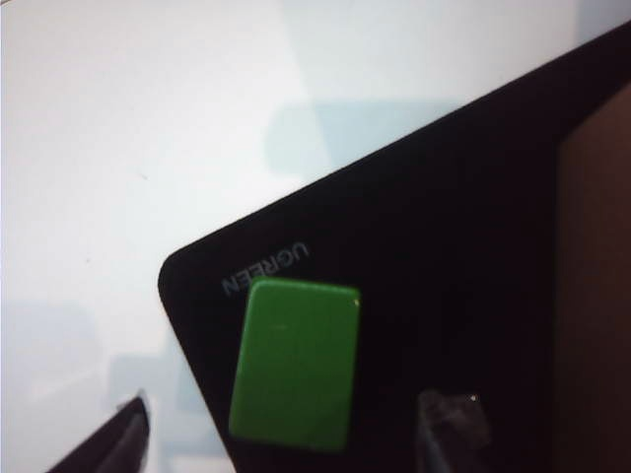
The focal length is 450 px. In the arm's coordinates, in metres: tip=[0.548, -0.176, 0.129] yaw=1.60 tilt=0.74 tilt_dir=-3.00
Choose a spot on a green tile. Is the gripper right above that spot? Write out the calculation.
Green tile: pixel (292, 393)
Going straight down, the gripper lands at: (299, 399)
Gap right in the picture ≈ -0.002 m
Gap up in the picture ≈ 0.002 m
Picture right, in the arm's axes = (cos(yaw), sin(yaw)) = (cos(1.60), sin(1.60)) = (-0.029, 1.000)
Picture up, in the arm's axes = (-sin(yaw), cos(yaw)) = (-1.000, -0.029)
Move = gap right × picture right + gap up × picture up = -0.002 × (-0.029, 1.000) + 0.002 × (-1.000, -0.029) = (-0.002, -0.002) m
Goal = tip + move = (0.548, -0.176) + (-0.002, -0.002) = (0.546, -0.178) m
Length of the move = √((-0.002)² + (-0.002)²) = 0.003 m
Lined up (within 0.02 m)? 0.003 < 0.02, so yes
